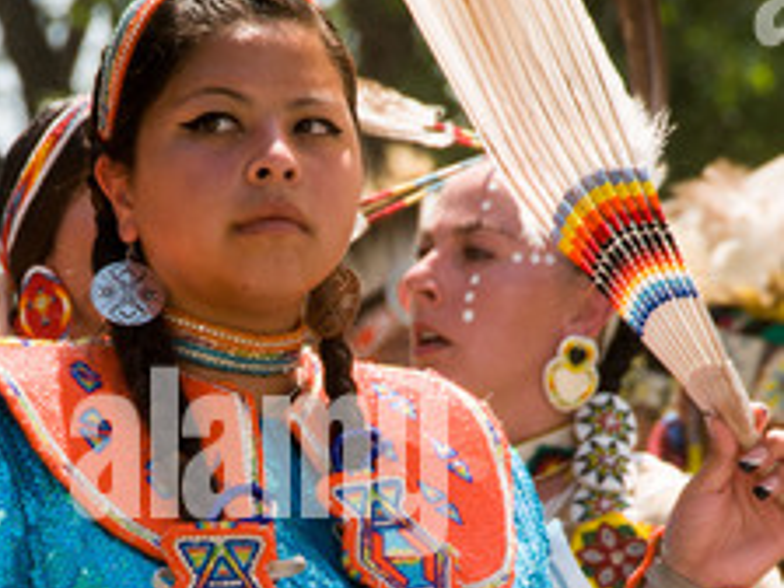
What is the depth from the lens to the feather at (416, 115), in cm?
749.6
